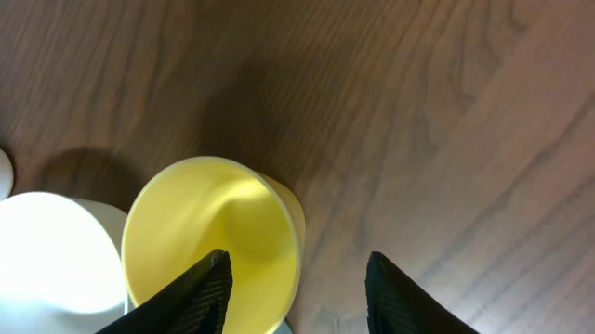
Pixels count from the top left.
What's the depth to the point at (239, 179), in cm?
18.1 centimetres.
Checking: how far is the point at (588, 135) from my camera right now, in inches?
6.6 inches.
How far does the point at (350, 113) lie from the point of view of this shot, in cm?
19.1 centimetres.
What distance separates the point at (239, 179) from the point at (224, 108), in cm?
5.6 centimetres.
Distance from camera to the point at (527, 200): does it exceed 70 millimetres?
Yes.
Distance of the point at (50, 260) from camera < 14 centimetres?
No.
